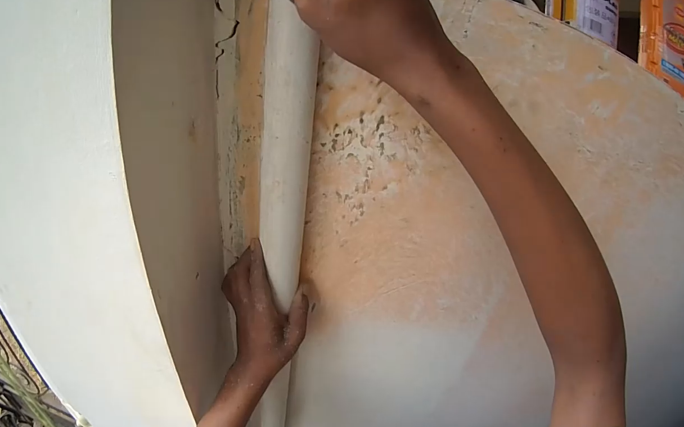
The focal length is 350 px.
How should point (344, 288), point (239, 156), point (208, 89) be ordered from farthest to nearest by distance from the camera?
point (344, 288)
point (239, 156)
point (208, 89)

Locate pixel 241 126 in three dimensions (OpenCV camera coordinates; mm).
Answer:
(-90, -82, 303)

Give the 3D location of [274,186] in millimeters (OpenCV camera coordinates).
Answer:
(-55, -22, 282)

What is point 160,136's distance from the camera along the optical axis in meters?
0.21

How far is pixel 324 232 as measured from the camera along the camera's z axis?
1.145ft

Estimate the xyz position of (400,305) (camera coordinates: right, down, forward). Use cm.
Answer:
(6.9, 10.6, 39.0)

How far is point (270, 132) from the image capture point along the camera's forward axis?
26.3 centimetres

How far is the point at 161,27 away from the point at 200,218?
0.579ft

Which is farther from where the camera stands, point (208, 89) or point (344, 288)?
point (344, 288)

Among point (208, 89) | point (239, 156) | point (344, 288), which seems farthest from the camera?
point (344, 288)

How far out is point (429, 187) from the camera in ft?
1.05

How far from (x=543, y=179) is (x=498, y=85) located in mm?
141

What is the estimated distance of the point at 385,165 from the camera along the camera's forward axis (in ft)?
1.03

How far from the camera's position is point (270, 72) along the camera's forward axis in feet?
0.80

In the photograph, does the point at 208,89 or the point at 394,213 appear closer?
the point at 208,89

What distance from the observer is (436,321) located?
399mm

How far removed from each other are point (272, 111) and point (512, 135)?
6.78 inches

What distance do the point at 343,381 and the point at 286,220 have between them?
294 millimetres

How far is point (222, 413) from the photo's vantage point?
299 millimetres

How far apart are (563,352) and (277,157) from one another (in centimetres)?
26.0

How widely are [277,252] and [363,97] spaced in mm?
157

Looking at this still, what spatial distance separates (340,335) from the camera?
415 mm

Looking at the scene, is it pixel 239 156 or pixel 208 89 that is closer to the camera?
pixel 208 89
